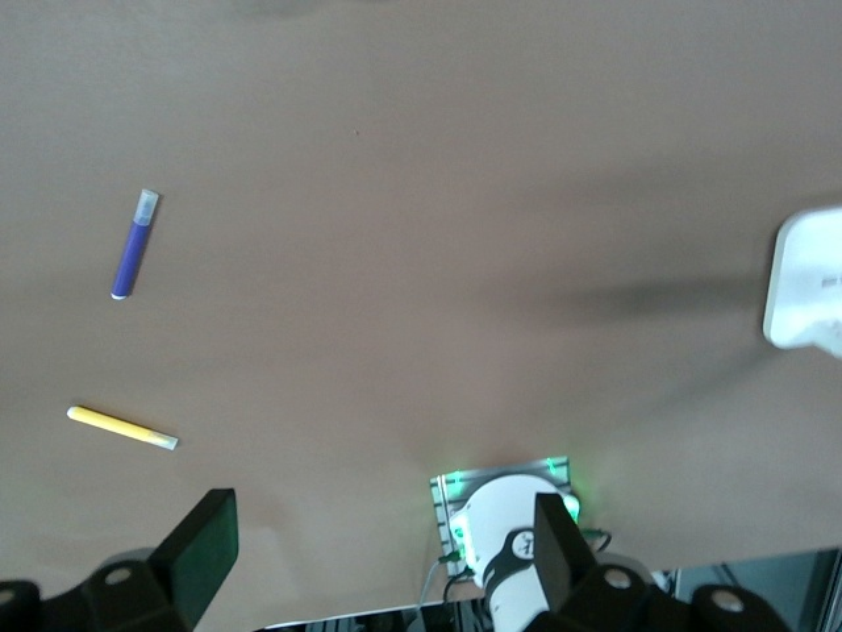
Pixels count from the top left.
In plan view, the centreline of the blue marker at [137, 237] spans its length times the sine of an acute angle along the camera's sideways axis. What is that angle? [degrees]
32°
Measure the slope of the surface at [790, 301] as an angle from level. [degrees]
1°
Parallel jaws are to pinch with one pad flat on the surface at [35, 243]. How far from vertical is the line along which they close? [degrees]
0°
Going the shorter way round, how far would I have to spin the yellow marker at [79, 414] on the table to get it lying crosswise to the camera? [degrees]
26°
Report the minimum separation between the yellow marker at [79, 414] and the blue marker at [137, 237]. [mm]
168 mm
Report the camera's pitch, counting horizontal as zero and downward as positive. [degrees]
65°
